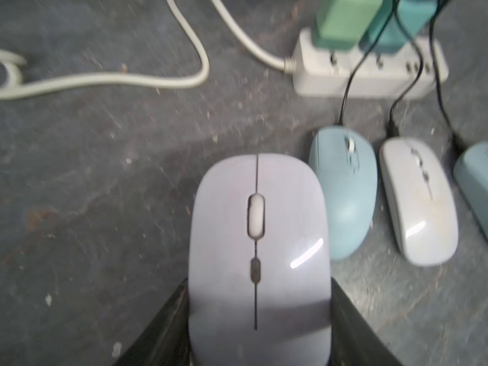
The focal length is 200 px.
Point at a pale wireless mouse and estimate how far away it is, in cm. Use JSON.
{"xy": [420, 199], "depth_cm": 17.5}
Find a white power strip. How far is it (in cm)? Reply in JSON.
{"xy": [385, 74], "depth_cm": 20.1}
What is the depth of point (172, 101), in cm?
19.5
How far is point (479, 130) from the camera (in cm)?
23.6
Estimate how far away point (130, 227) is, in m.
0.163
